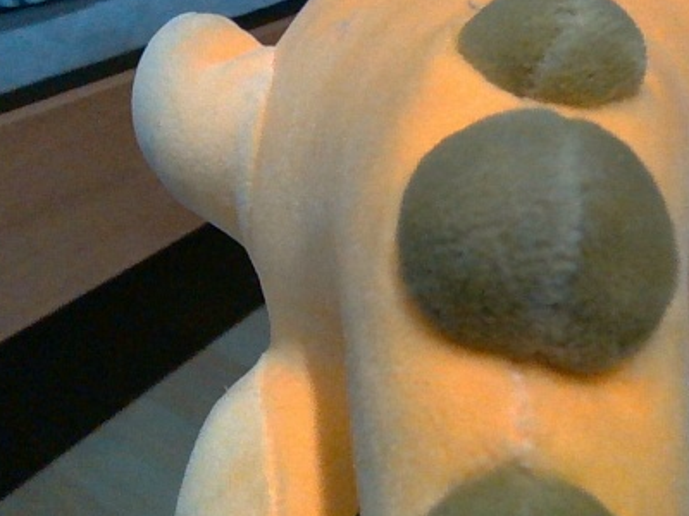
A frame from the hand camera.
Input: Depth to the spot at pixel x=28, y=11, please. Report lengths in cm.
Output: 56.8 centimetres.
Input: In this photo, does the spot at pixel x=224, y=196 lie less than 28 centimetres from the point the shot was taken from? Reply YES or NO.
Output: YES.
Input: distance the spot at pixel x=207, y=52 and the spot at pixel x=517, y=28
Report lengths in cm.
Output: 9.8 centimetres.
